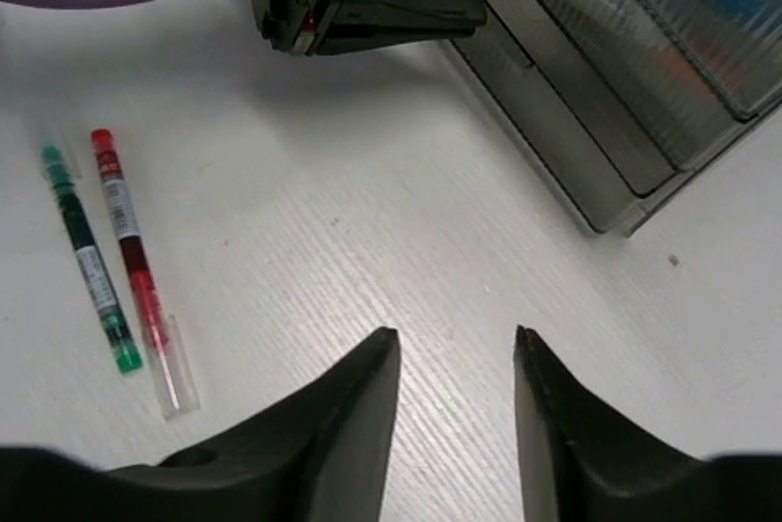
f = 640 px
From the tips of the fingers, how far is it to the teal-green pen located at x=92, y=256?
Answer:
About 216 mm straight-line.
